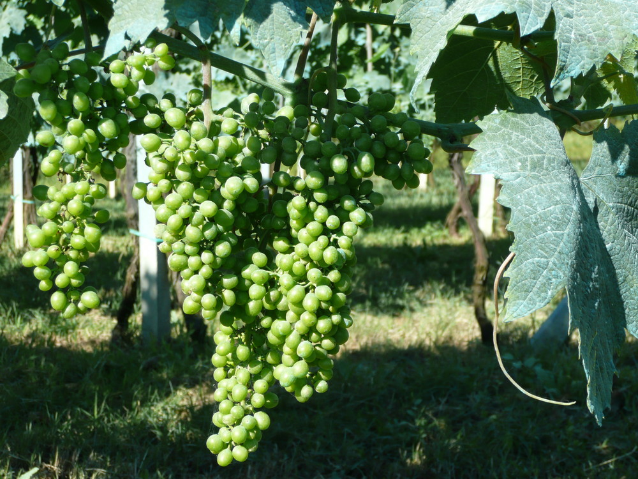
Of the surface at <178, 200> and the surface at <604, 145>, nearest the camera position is the surface at <178, 200>.
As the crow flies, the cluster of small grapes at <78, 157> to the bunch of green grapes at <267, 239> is 14.6 cm.
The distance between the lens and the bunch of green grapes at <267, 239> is 74.3 cm.
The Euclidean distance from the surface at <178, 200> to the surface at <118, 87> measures 9.4 cm.
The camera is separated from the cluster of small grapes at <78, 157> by 72.0 cm.
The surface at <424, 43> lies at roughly 74.3 cm from the camera.
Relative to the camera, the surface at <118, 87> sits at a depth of 71.4 cm.
